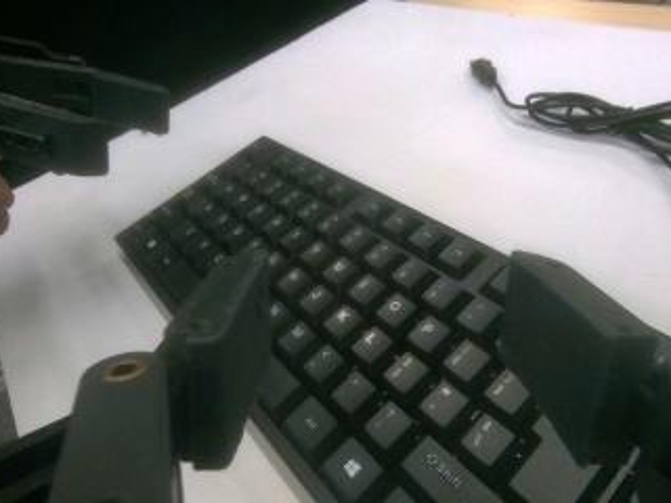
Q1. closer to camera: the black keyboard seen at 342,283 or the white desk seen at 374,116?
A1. It looks like the black keyboard is nearer.

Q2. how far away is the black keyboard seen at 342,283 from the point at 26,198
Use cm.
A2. It's about 33 cm.

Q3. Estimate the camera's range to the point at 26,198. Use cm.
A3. 40 cm or so.

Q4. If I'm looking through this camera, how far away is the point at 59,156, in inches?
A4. I'd estimate 7 in.

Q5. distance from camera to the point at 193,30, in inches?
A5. Somewhere near 20 in.

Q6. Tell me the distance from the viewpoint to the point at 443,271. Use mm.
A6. Somewhere near 209 mm.

